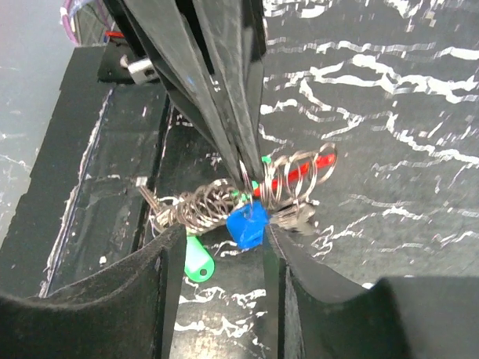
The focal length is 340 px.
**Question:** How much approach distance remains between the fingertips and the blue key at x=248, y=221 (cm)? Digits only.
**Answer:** 0.7

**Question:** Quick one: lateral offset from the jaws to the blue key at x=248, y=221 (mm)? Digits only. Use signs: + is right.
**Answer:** 11

